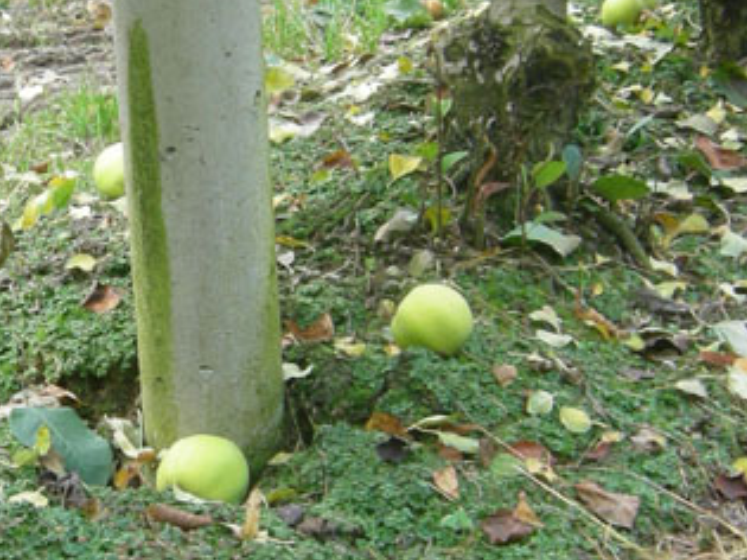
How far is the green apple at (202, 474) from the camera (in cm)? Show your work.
Edge pixels: (155, 471), (249, 471)
Physical size ≈ 8.0 cm
Apparent size = 249 − 155 = 94 px
Focal length ≈ 2080 px
Depth = focal length × physical size / apparent size = 2080 × 8.0 / 94 = 177.0 cm
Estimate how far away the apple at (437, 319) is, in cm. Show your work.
Edge pixels: (390, 323), (474, 323)
Physical size ≈ 7.9 cm
Apparent size = 474 − 390 = 84 px
Depth = focal length × physical size / apparent size = 2080 × 7.9 / 84 = 195.6 cm
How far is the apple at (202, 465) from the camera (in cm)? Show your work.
Edge pixels: (155, 471), (249, 470)
Physical size ≈ 8.0 cm
Apparent size = √((249 − 155)² + (471 − 470)²) = 94 px
Depth = focal length × physical size / apparent size = 2080 × 8.0 / 94 = 177.0 cm
